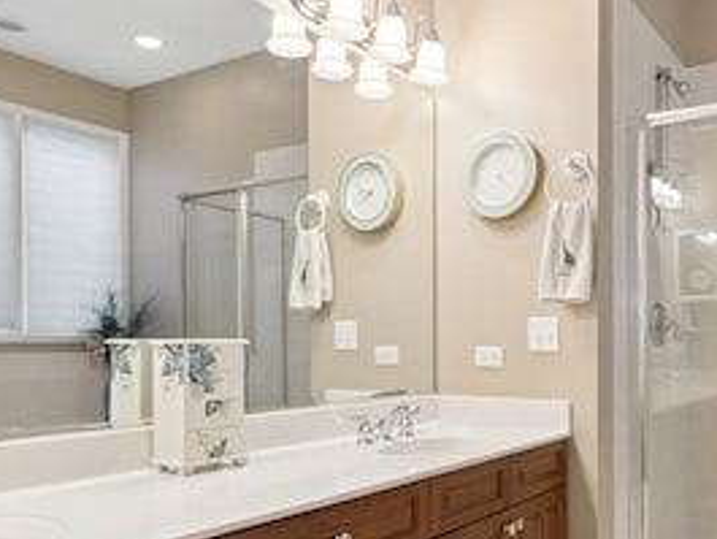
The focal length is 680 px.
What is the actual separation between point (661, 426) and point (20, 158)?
218 centimetres

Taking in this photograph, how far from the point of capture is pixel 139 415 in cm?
176

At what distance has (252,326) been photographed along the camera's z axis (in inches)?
81.1

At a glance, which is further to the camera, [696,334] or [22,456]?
[696,334]

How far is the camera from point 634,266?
2.36m

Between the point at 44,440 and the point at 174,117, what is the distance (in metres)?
0.85

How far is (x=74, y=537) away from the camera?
1.16 metres

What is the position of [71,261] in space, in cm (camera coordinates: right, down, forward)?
(-61, 0, 173)

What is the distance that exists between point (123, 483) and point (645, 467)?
1740mm

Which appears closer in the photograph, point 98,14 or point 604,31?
point 98,14

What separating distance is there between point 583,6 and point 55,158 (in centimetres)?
165

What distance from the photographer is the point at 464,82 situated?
2614mm

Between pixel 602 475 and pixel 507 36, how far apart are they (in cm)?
158

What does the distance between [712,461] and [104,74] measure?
2.52 metres

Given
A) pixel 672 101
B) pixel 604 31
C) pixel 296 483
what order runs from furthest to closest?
pixel 672 101 > pixel 604 31 > pixel 296 483

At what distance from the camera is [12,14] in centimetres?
172

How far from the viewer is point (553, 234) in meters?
2.22

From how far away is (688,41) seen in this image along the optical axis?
10.0 feet

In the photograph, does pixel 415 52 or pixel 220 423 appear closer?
pixel 220 423

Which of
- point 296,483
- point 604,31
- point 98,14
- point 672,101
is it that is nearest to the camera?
point 296,483

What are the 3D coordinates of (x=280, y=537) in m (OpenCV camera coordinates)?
(-0.14, 0.51, 1.28)

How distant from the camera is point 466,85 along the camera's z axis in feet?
8.54

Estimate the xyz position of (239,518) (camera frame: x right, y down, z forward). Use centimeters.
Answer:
(-20, 44, 122)
